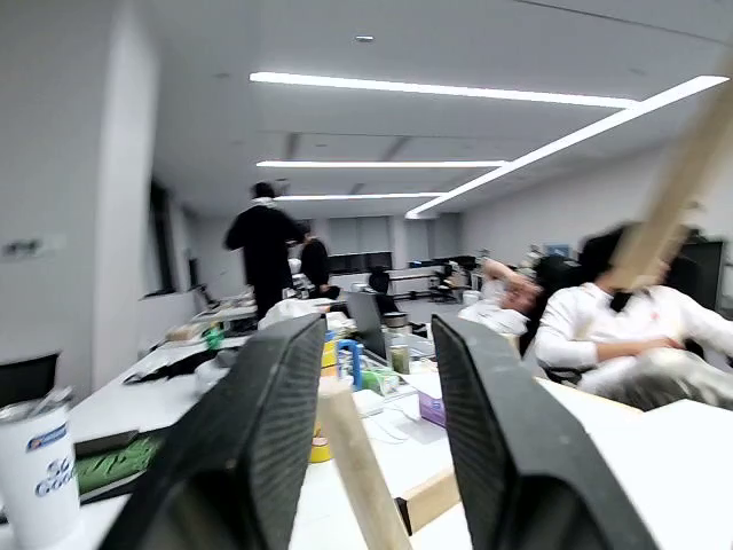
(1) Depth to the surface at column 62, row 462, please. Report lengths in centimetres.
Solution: 45.5
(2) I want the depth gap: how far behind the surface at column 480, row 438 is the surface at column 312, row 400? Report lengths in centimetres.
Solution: 2.3
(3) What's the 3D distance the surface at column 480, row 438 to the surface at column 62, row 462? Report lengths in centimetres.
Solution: 61.5
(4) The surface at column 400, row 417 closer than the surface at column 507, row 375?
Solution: no
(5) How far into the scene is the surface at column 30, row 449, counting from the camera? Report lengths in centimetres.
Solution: 42.4
